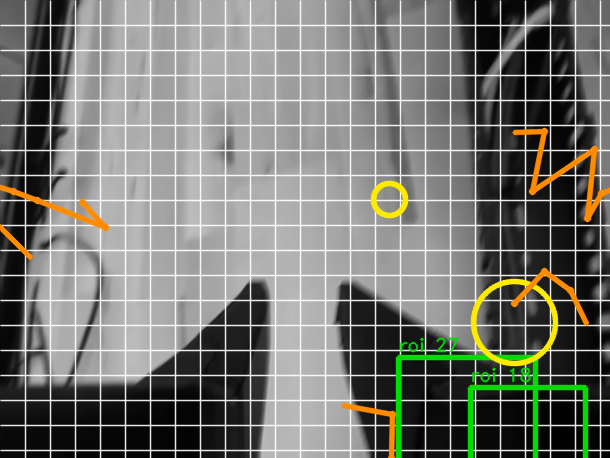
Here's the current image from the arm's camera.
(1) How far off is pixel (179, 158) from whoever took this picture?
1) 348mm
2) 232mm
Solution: 1
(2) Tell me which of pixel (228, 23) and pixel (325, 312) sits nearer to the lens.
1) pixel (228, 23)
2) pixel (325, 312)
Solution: 2
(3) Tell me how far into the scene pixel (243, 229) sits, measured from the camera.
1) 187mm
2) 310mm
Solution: 2
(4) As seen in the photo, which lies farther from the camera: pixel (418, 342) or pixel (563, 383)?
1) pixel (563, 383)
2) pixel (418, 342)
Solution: 1
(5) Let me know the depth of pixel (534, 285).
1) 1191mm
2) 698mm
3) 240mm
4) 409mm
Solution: 3
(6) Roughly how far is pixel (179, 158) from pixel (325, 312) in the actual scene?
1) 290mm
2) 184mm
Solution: 2
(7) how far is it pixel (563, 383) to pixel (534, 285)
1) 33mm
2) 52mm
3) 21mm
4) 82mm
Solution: 2
